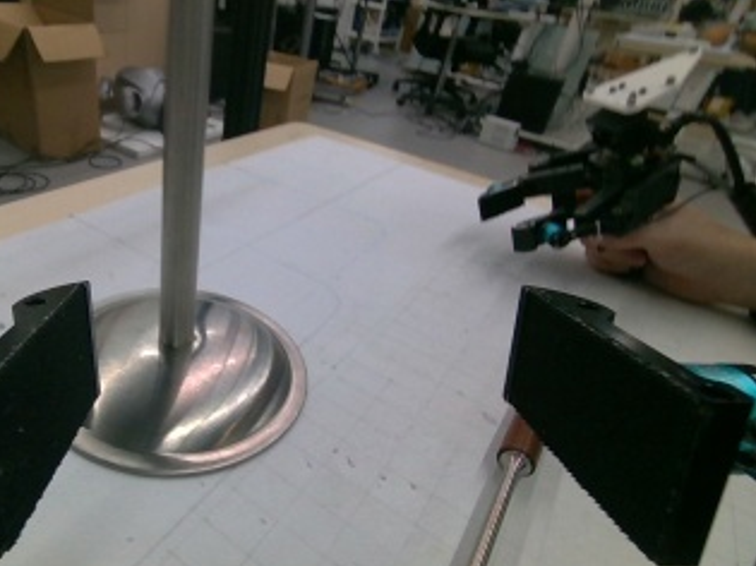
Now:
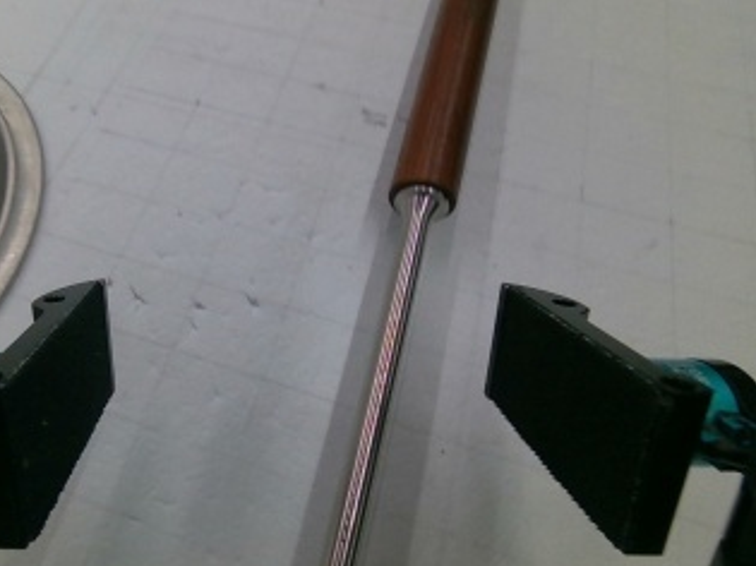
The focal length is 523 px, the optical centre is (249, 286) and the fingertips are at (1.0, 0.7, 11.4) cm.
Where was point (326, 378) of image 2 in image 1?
[451, 537]
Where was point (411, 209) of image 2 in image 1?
[510, 463]
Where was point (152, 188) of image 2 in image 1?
[362, 413]
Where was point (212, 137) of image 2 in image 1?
[397, 399]
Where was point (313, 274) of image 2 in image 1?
[448, 484]
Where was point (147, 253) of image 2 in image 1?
[357, 443]
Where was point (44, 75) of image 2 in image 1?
[310, 340]
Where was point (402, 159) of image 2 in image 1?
[506, 438]
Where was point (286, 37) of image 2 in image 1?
[441, 363]
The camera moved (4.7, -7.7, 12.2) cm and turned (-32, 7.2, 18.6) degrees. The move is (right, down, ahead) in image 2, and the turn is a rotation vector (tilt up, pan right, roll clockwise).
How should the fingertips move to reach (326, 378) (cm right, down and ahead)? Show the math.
In image 1: (451, 537)
Lens distortion: small
With the camera's turn undone = (451, 537) rotated by (32, -7.2, -18.6) degrees = (384, 170)
Shift in y = 170 − 378 = -208 px
Pixels from centre = 170 − 286 = -116 px
Depth = (focal length × move down − pixels from centre × move ahead) / shift = (523 × (-7.7) − (-116) × 12.2) / (-208) = (-4027.1 − (-1415.2)) / (-208) = -2611.9 / (-208) = 12.6 cm
Right of the camera = (x − centre x) × depth / focal length = (326 − 249) × 12.6 / 523 = 1.9 cm
Down from the camera = (y − centre y) × depth / focal length = (378 − 286) × 12.6 / 523 = 2.2 cm
From the fingertips = (right, down, depth) − fingertips = (1.9, 2.2, 12.6) − (1.0, 0.7, 11.4) = (0.9, 1.5, 1.2) cm
Between the fingers? maybe
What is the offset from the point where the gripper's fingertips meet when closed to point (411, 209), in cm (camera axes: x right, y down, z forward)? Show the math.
In image 1: (510, 463)
Lens distortion: small
With the camera's turn undone = (510, 463) rotated by (32, -7.2, -18.6) degrees = (428, 86)
Shift in y = 86 − 209 = -123 px
Pixels from centre = 86 − 286 = -200 px
Depth = (focal length × move down − pixels from centre × move ahead) / shift = (523 × (-7.7) − (-200) × 12.2) / (-123) = (-4027.1 − (-2440)) / (-123) = -1587.1 / (-123) = 12.9 cm
Right of the camera = (x − centre x) × depth / focal length = (411 − 249) × 12.9 / 523 = 4.0 cm
Down from the camera = (y − centre y) × depth / focal length = (209 − 286) × 12.9 / 523 = -1.9 cm
From the fingertips = (right, down, depth) − fingertips = (4.0, -1.9, 12.9) − (1.0, 0.7, 11.4) = (3.0, -2.6, 1.5) cm
Between the fingers? no
